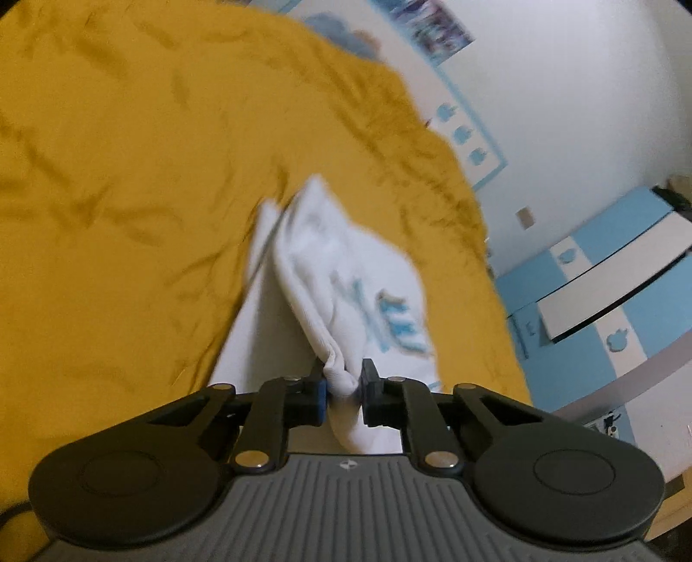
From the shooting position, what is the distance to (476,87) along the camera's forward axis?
5.008 ft

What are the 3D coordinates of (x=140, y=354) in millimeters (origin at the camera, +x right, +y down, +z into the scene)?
(-106, 34, 138)

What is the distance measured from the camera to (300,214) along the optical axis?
299 mm

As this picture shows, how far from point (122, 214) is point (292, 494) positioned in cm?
20.2

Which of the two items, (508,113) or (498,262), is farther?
(498,262)

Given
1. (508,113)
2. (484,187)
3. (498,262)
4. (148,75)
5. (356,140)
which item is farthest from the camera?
(498,262)

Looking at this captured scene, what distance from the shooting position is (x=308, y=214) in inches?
12.12

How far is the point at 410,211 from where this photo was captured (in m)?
0.785

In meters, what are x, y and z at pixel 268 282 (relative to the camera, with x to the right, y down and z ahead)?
(-0.062, -0.005, 0.247)

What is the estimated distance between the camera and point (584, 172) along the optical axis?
5.637 ft

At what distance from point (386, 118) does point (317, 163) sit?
0.894 m

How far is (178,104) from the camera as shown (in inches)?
10.56

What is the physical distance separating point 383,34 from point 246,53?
50.00 inches

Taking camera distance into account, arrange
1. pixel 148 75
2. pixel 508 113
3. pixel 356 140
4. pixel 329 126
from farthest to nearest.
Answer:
pixel 508 113, pixel 356 140, pixel 329 126, pixel 148 75

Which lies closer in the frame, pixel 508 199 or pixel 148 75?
pixel 148 75

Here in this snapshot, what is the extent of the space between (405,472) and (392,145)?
1.261 meters

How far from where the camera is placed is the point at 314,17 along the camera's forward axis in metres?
0.984

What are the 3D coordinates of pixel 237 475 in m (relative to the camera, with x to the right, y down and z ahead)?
(-0.023, 0.039, 0.056)

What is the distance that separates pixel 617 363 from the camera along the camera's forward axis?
128.3 cm

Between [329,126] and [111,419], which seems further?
[329,126]

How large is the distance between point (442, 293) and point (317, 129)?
41.6cm

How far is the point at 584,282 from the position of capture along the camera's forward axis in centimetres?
172.9

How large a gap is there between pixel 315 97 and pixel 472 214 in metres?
1.018
